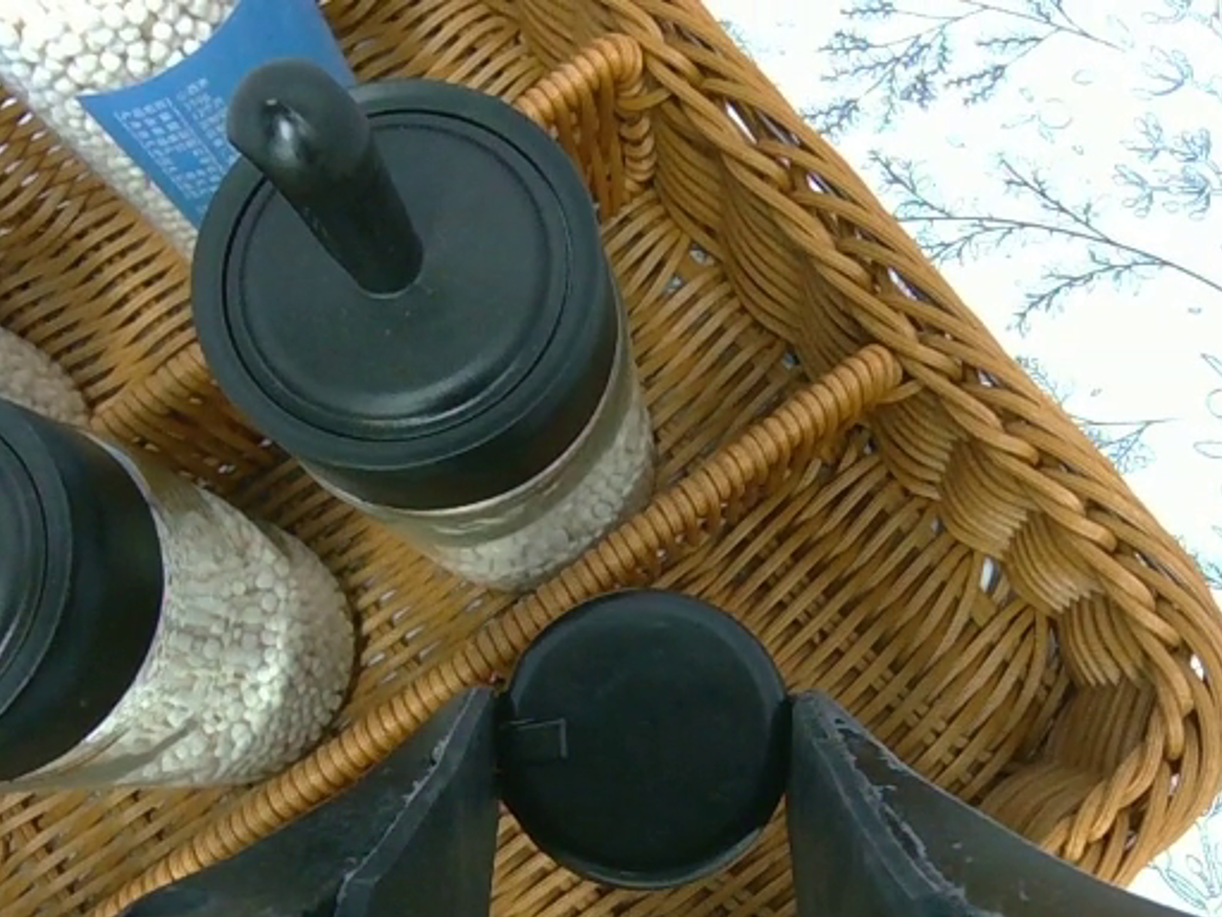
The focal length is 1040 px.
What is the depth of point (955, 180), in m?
0.27
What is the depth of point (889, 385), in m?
0.20
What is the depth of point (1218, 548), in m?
0.25
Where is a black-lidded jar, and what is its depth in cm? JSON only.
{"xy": [411, 316], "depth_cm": 14.8}
